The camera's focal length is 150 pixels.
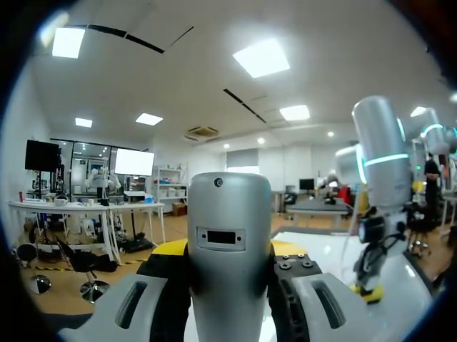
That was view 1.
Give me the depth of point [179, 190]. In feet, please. 15.7 feet
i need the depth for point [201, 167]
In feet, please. 18.7 feet
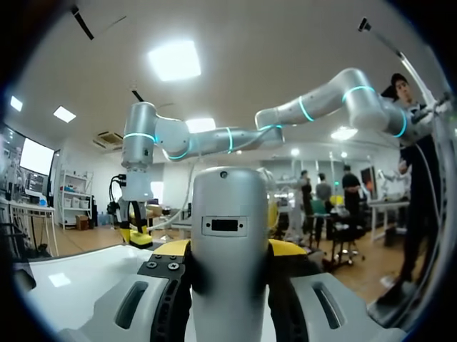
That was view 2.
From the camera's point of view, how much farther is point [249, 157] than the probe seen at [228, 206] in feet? 15.4 feet
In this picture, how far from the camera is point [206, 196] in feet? 0.3 feet
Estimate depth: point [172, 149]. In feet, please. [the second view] 1.4 feet
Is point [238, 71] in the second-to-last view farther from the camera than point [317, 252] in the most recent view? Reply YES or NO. YES
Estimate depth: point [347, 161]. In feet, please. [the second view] 12.7 feet
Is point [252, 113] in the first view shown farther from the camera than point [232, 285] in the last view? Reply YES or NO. YES
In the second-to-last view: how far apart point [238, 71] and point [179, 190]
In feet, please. 13.1 feet
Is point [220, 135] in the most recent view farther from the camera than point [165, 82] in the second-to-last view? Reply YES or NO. NO
